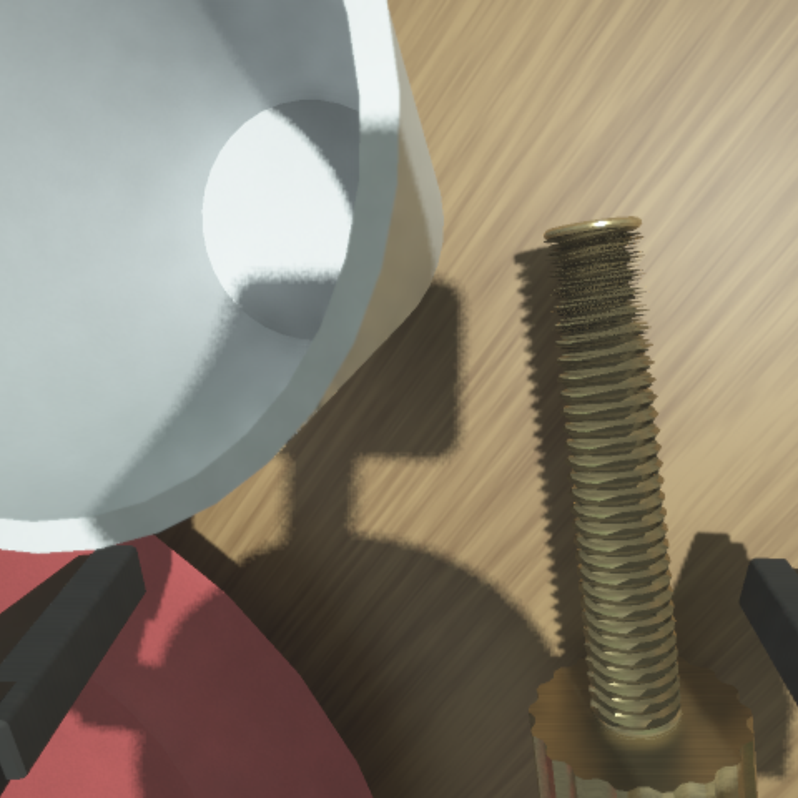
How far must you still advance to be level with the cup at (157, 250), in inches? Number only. 1.2
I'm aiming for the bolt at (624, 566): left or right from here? right
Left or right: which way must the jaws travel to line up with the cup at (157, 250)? left
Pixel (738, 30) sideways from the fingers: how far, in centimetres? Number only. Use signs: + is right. 5.1
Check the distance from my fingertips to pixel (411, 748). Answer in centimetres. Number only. 6.1
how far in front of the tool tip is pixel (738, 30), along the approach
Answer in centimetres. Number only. 4.0
